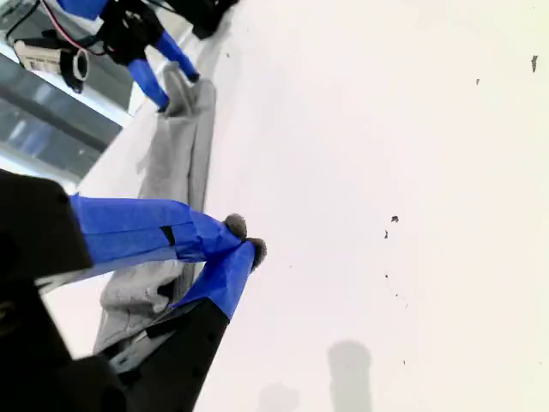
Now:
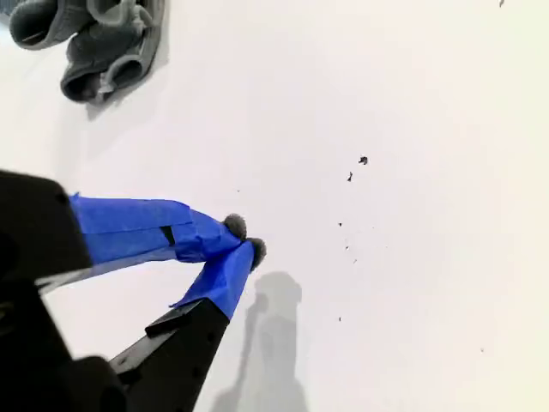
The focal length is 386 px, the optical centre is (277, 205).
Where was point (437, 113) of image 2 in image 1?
[447, 170]
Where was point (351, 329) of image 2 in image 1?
[416, 368]
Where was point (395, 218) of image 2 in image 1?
[433, 261]
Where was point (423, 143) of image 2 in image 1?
[442, 196]
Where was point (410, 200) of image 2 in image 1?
[442, 243]
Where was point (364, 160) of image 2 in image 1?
[396, 218]
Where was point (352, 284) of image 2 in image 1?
[409, 326]
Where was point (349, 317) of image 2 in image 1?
[412, 357]
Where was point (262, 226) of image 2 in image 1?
[316, 293]
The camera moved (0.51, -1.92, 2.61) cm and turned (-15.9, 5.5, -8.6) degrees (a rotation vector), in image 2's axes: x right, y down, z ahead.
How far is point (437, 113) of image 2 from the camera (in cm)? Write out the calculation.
Match in image 1: (447, 170)
Lens distortion: small
With the camera's turn undone = (447, 170) rotated by (15.9, -5.5, 8.6) degrees = (424, 85)
Parallax in y = 85 - 113 = -28 px
Pixels from centre = 85 - 205 = -120 px
Depth = (focal length * move down - pixels from centre * move ahead) / parallax = (386 * (-1.92) - (-120) * 2.61) / (-28) = (-741.12 - (-313.2)) / (-28) = -427.92 / (-28) = 15.3 cm
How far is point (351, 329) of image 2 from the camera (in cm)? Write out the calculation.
Match in image 1: (416, 368)
Lens distortion: small
With the camera's turn undone = (416, 368) rotated by (15.9, -5.5, 8.6) degrees = (351, 264)
Parallax in y = 264 - 329 = -65 px
Pixels from centre = 264 - 205 = 59 px
Depth = (focal length * move down - pixels from centre * move ahead) / parallax = (386 * (-1.92) - 59 * 2.61) / (-65) = (-741.12 - 153.99) / (-65) = -895.11 / (-65) = 13.8 cm
